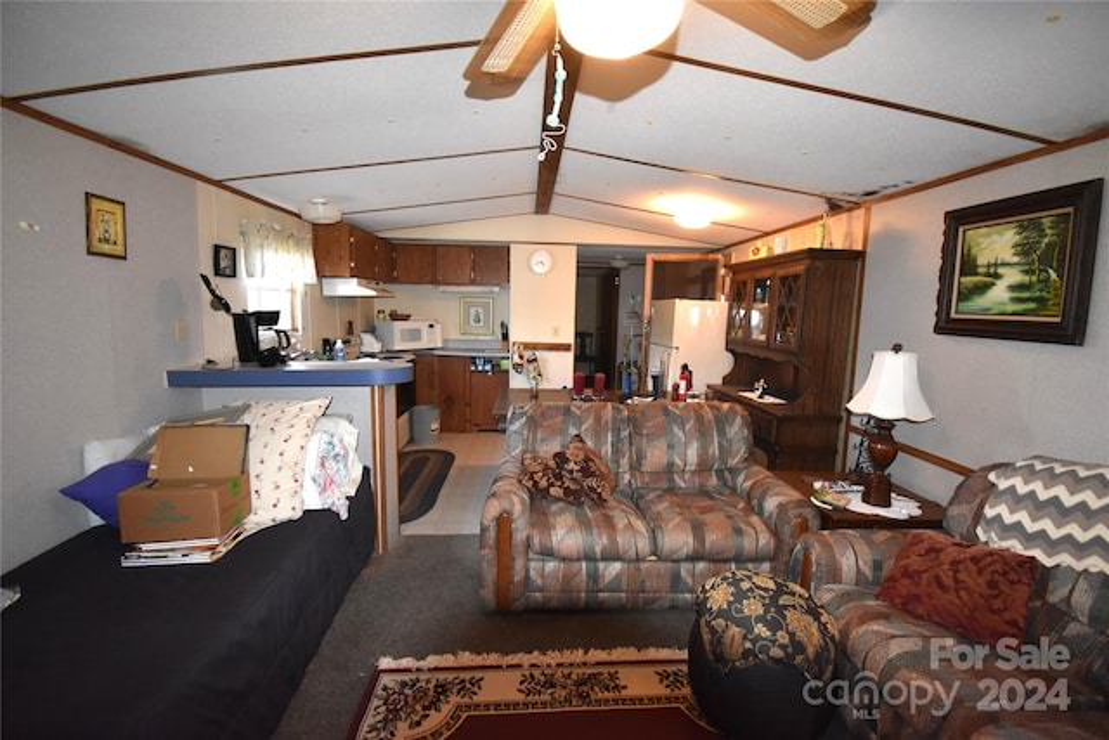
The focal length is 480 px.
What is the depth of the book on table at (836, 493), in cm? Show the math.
Endpoints: (813, 494), (860, 494)
Actual span ≈ 23.5 cm
Span in the image = 860 - 813 = 47 px
Depth = focal length × actual span / span in the image = 480 × 23.5 / 47 = 240.0 cm
